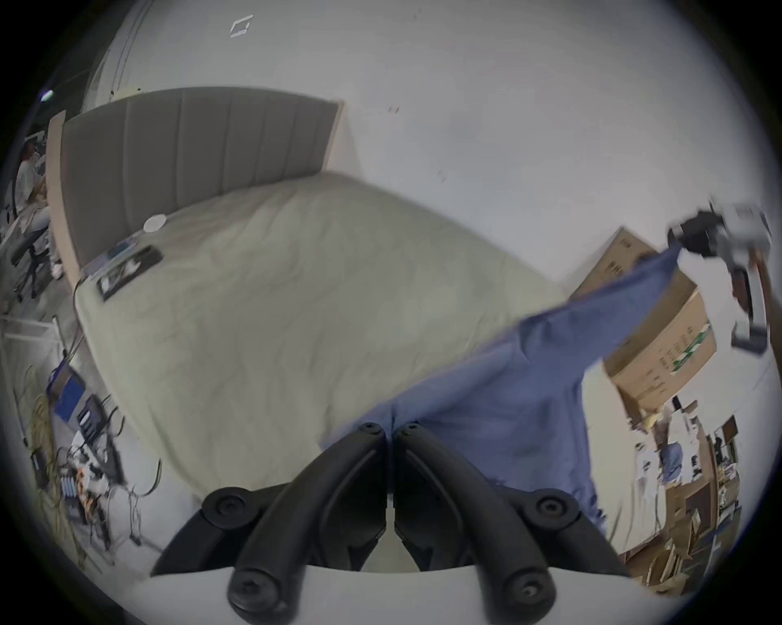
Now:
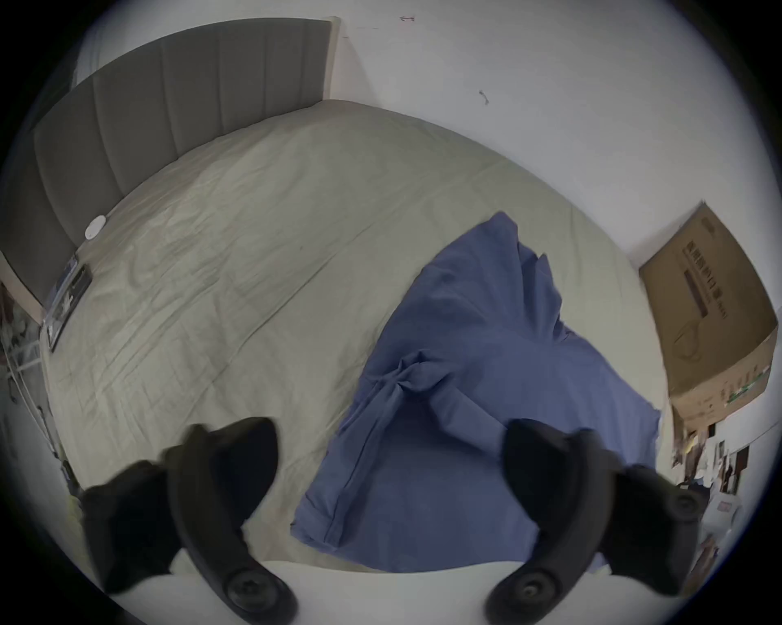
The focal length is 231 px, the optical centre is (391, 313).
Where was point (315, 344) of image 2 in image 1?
[351, 304]
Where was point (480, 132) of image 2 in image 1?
[438, 203]
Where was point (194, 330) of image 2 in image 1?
[281, 292]
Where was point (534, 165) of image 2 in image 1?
[478, 226]
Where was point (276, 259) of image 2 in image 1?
[325, 267]
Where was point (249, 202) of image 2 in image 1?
[300, 237]
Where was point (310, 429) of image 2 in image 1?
[352, 336]
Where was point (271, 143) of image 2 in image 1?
[300, 201]
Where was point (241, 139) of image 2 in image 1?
[275, 193]
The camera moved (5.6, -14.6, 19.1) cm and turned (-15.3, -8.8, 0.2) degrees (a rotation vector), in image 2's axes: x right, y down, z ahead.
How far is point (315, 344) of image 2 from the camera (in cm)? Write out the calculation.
Same point in image 1: (351, 304)
Lens distortion: small
Without the rotation = (351, 304) rotated by (15.3, 8.8, -0.2) degrees = (386, 241)
Parallax in y = 241 - 344 = -103 px
Pixels from centre = 241 - 313 = -72 px
Depth = (focal length * move down - pixels from centre * move ahead) / parallax = (231 * (-14.6) - (-72) * 19.1) / (-103) = (-3372.6 - (-1375.2)) / (-103) = -1997.4 / (-103) = 19.4 cm
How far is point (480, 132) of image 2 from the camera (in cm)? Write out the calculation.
Same point in image 1: (438, 203)
Lens distortion: too large to triangulate
Depth by eye ≈ 59.2 cm
